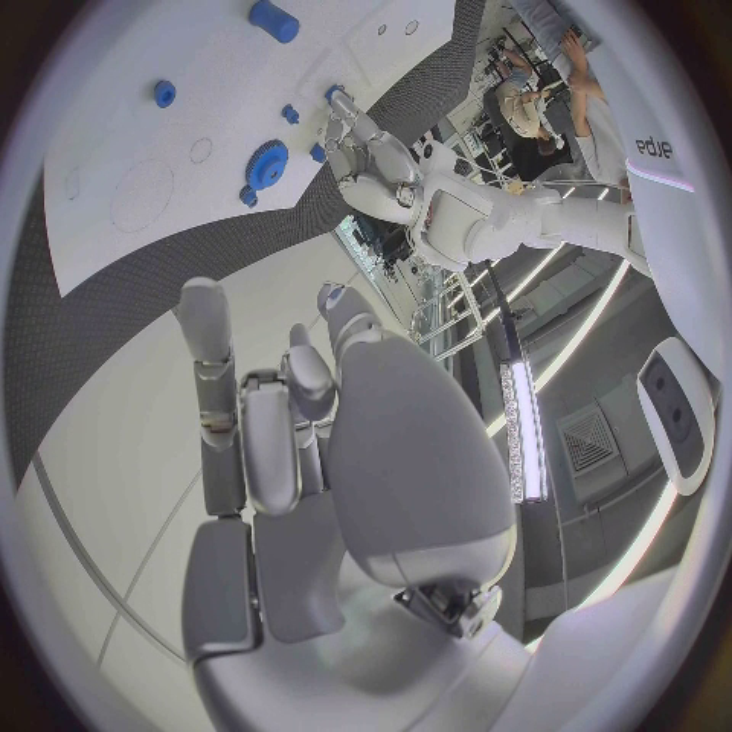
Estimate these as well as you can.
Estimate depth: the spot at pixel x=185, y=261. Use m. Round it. approx. 0.23 metres
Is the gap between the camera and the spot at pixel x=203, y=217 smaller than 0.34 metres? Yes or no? yes
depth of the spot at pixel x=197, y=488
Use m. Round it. approx. 0.87 metres
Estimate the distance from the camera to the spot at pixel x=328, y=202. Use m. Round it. approx. 0.50 metres
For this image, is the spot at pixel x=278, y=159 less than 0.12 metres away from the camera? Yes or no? no
